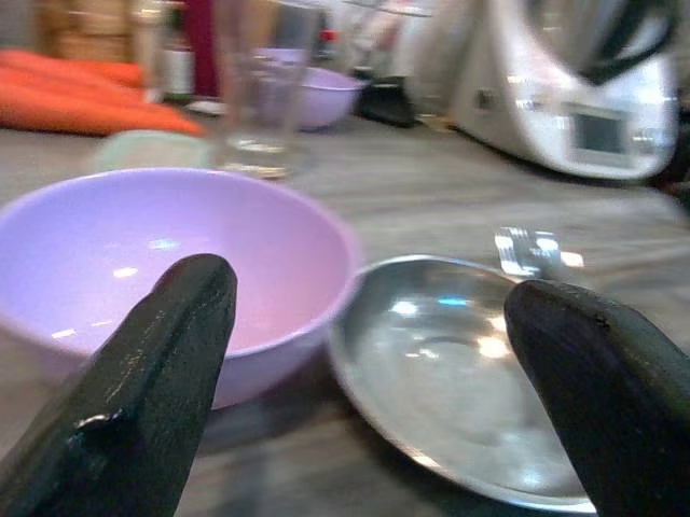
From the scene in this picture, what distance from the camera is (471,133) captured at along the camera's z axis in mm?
683

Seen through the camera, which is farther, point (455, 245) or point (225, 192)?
point (455, 245)

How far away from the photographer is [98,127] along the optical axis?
0.397m

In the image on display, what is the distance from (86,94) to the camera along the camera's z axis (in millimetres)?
409

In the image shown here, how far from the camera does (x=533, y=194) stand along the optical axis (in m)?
0.509

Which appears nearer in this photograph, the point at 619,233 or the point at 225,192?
the point at 225,192

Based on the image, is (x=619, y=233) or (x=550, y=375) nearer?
(x=550, y=375)

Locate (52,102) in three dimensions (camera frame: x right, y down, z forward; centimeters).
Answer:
(-25.9, -13.5, 38.0)

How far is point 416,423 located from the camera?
0.603 feet

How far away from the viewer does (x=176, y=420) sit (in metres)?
0.069

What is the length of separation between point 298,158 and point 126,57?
0.266m

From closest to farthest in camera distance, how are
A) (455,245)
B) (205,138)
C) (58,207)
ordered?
(58,207)
(455,245)
(205,138)

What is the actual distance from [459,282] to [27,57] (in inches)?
18.97

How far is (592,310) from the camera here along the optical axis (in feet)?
0.251

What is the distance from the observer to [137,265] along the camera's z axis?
0.675 feet

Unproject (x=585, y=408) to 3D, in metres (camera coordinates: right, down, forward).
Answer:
(0.041, 0.026, 0.075)

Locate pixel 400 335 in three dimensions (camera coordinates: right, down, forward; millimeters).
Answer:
(26, 39, 220)

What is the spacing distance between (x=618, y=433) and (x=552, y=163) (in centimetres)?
56.9

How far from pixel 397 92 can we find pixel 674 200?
0.423 meters

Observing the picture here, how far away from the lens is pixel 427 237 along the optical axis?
0.355 metres

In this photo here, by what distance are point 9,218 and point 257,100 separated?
0.230 m

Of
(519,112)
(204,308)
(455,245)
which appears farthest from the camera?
(519,112)

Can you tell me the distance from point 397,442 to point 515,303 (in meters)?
0.084
